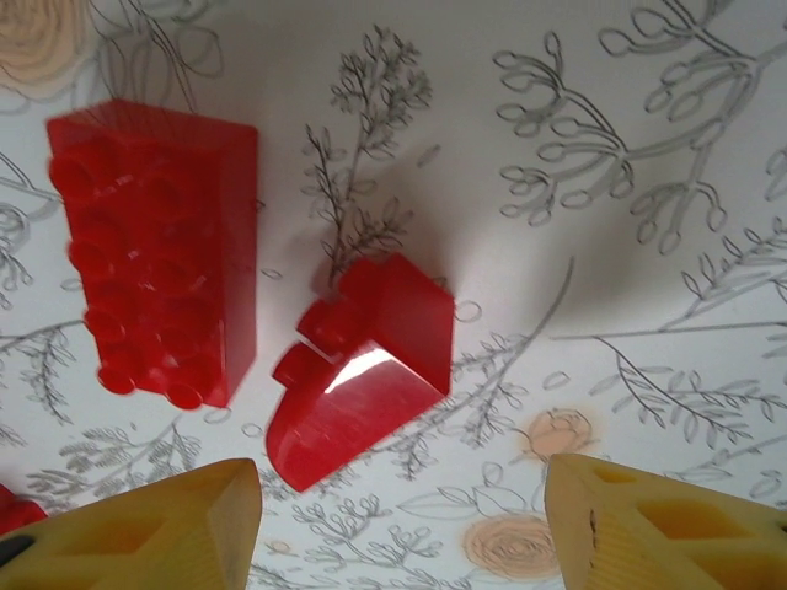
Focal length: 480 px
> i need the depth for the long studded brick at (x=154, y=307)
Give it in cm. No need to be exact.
10 cm
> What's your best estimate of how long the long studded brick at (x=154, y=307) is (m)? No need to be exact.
0.06 m
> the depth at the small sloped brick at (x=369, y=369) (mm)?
85 mm
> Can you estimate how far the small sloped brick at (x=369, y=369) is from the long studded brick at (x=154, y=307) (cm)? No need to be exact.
5 cm
